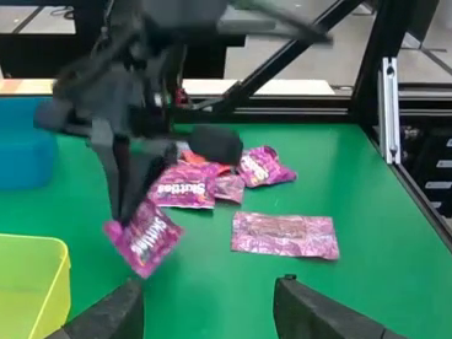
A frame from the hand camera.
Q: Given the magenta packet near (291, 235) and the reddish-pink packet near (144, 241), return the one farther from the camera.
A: magenta packet
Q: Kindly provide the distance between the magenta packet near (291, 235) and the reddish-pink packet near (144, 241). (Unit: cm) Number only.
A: 16.8
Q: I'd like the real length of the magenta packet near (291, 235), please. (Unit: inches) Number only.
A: 4.4
